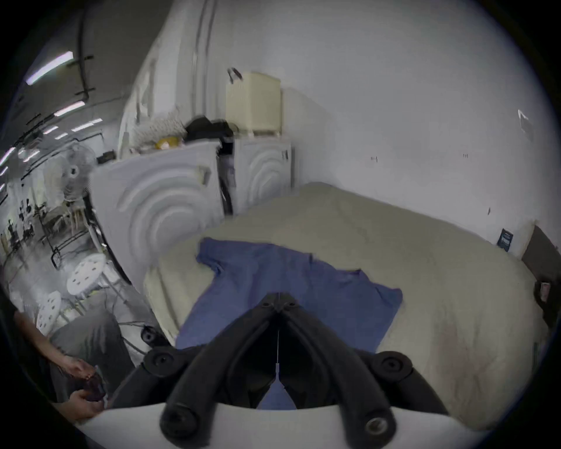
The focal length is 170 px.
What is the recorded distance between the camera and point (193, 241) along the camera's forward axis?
543 mm

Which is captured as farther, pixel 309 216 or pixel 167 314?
pixel 309 216

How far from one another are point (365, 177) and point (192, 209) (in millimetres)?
1067

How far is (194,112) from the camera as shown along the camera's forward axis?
45.42 inches

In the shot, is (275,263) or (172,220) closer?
(275,263)

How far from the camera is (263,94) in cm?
90.9

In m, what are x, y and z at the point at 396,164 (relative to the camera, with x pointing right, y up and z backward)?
(0.746, 0.395, -0.858)

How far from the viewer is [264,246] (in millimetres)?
511

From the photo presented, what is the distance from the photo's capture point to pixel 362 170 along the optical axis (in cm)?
102.1

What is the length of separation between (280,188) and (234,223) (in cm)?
59.7

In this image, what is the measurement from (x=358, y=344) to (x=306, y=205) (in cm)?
65.3

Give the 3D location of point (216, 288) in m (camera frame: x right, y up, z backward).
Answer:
(-0.160, -0.157, -0.370)

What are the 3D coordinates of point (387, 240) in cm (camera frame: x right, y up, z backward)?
(39.4, -5.8, -53.5)

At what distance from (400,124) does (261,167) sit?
36.66 inches

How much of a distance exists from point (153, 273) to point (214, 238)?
0.806 feet

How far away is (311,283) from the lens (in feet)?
1.272

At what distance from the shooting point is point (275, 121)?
1.104 m

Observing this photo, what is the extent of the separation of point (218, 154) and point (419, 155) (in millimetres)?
1184

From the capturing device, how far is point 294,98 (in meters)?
1.059

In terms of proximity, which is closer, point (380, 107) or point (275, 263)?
point (275, 263)

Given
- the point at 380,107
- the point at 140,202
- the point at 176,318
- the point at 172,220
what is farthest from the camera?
the point at 380,107

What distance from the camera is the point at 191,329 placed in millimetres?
272

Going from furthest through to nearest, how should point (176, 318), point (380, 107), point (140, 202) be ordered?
point (380, 107) > point (140, 202) > point (176, 318)
